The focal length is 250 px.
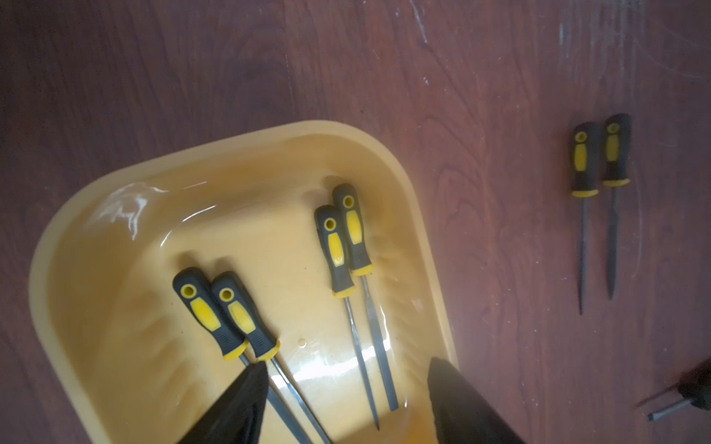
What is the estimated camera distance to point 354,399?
199mm

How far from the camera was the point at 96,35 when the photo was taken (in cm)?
14.5

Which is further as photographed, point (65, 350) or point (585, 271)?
point (585, 271)

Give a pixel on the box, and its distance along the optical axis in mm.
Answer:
(307, 128), 114 mm

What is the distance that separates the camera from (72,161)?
0.484 ft

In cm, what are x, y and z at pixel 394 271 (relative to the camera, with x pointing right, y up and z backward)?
(3.0, -2.9, -17.0)

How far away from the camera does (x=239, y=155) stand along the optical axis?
115 millimetres

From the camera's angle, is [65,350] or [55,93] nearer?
[65,350]

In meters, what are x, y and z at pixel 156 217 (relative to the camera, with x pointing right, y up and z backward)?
(-0.113, 0.005, -0.144)

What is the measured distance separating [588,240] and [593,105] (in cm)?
12.2

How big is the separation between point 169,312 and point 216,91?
0.450 feet

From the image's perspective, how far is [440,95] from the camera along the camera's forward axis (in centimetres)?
19.8

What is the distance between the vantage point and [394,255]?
162mm

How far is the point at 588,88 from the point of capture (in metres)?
0.231

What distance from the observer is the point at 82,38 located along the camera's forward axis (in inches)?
5.66

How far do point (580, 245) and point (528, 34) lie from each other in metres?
0.190

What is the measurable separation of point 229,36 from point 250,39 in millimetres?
13

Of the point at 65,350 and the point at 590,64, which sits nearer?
the point at 65,350
